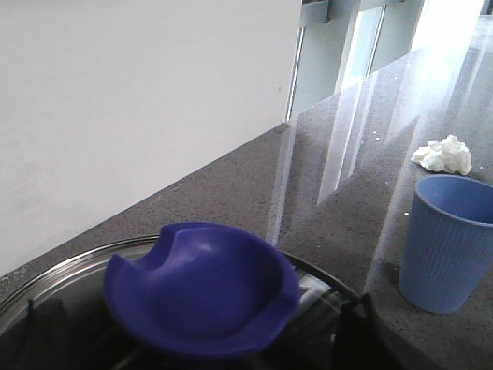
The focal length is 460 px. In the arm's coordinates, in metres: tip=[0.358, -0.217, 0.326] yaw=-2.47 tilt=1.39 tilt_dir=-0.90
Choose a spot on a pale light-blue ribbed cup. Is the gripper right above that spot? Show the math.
Pale light-blue ribbed cup: at (454, 240)
Spot straight below the gripper: (201, 351)
Gap right in the image ≈ 0.206 m
Gap up in the image ≈ 0.219 m
Image right, in the arm's axes = (cos(yaw), sin(yaw)) = (cos(-2.47), sin(-2.47)) = (-0.783, -0.622)
Image up, in the arm's axes = (-sin(yaw), cos(yaw)) = (0.622, -0.783)
Move = gap right × image right + gap up × image up = 0.206 × (-0.783, -0.622) + 0.219 × (0.622, -0.783) = (-0.025, -0.300) m
New position = tip + move = (0.358, -0.217) + (-0.025, -0.300) = (0.333, -0.517) m
Length of the move = √((-0.025)² + (-0.300)²) = 0.301 m
Lined up (within 0.02 m)? 0.301 ≥ 0.02, so no
